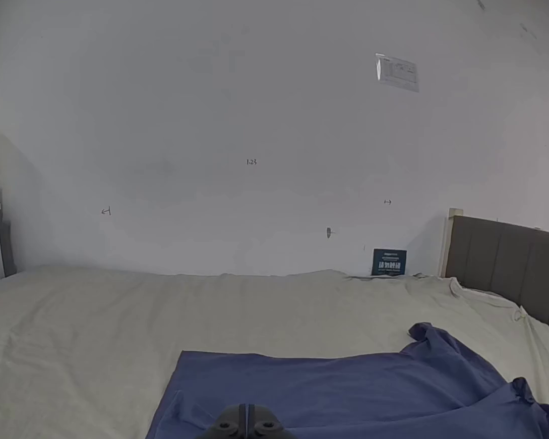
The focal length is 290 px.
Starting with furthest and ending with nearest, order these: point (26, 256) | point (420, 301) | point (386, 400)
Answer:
1. point (26, 256)
2. point (420, 301)
3. point (386, 400)

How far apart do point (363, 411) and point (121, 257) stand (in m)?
1.153

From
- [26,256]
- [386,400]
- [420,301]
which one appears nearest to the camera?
[386,400]

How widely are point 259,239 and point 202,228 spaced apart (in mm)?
244

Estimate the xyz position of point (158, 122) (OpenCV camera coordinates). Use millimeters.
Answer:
(-480, -437, 1131)

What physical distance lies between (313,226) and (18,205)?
1.465m

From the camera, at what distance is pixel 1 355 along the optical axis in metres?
0.348

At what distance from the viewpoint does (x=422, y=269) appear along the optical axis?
1.283m

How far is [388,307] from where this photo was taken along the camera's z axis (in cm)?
78.1

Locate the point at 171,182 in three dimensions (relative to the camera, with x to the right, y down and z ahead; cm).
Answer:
(-42.5, -16.9, 115.4)

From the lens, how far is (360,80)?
119.9cm

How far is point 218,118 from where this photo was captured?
115.6cm

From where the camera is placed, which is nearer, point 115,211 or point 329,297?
point 329,297

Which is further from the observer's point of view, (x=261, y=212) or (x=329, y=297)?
(x=261, y=212)

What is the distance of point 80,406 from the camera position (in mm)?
289

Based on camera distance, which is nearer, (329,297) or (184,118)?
(329,297)

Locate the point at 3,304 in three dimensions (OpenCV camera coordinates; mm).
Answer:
(-828, 209, 576)

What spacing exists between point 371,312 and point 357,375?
33.2 cm

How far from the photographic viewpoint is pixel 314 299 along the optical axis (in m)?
0.842

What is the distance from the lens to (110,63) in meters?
1.084

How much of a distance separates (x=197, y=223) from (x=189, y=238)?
7.4 centimetres

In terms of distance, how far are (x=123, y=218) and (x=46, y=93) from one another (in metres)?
0.815

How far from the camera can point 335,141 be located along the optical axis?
47.53 inches
